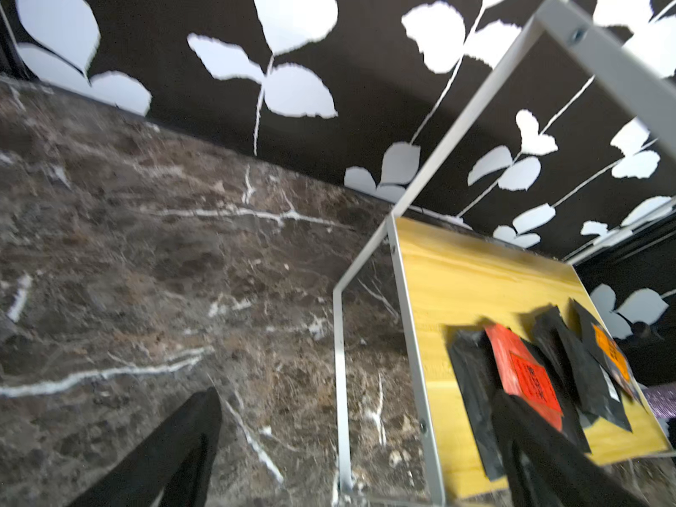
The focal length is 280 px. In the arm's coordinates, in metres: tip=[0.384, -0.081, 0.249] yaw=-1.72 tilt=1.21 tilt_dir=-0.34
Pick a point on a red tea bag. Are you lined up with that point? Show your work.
Red tea bag: pixel (524, 375)
Going straight down, the gripper lands at: (250, 466)
Error right in the picture: about 0.165 m
Error up in the picture: about 0.047 m
Picture right, in the arm's axes = (cos(yaw), sin(yaw)) = (cos(-1.72), sin(-1.72)) = (-0.149, -0.989)
Picture up, in the arm's axes = (-sin(yaw), cos(yaw)) = (0.989, -0.149)
Move = error right * picture right + error up * picture up = 0.165 * (-0.149, -0.989) + 0.047 * (0.989, -0.149) = (0.022, -0.170) m
Goal = tip + move = (0.384, -0.081) + (0.022, -0.170) = (0.406, -0.251) m
Distance to move = sqrt(0.022^2 + (-0.170)^2) = 0.171 m
Lined up (within 0.02 m)? 0.171 >= 0.02, so no
